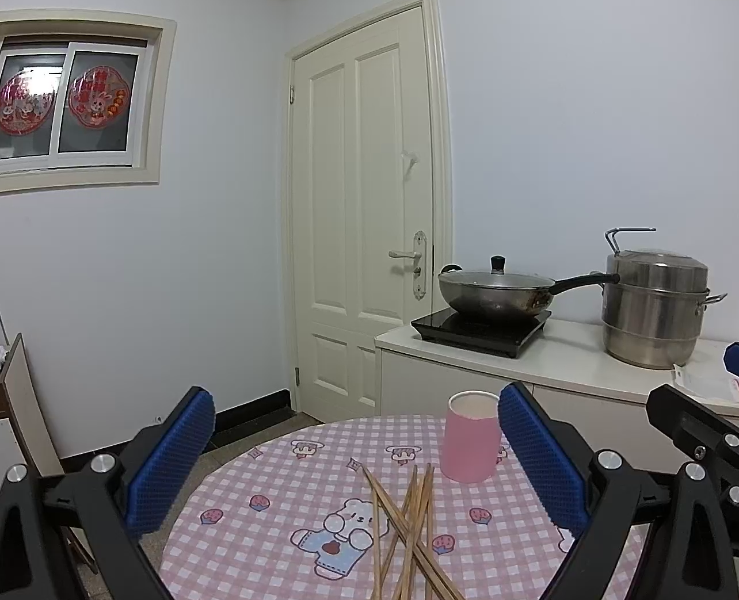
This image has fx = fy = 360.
Please report the distance between the lens and the cream door at (366, 232). Answer: 148.1 centimetres
Between the cream door at (366, 232) and the surface at (423, 449), what's the distance? Answer: 110.1 centimetres
Of the pink checked cloth at (267, 560) and the pink cup at (469, 436), which lies nearer to the camera? Answer: the pink checked cloth
Is the camera closer to the surface at (423, 449) than to the surface at (150, 106)? Write 1 for yes and 0 for no. Answer: 1
How far does the surface at (365, 306) lie from the point of view of this shot? Answer: 154.3 centimetres
